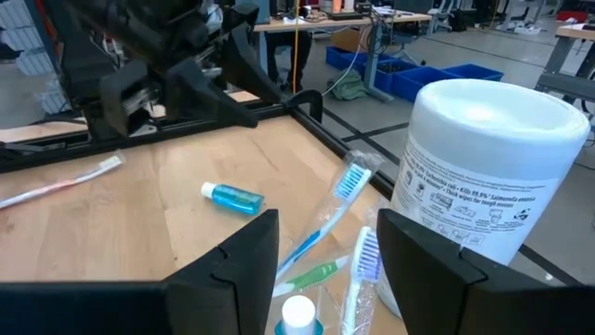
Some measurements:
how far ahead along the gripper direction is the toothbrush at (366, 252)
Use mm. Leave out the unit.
54
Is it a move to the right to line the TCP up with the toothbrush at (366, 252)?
Yes
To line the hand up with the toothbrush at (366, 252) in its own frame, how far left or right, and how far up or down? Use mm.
right: 29, down: 53
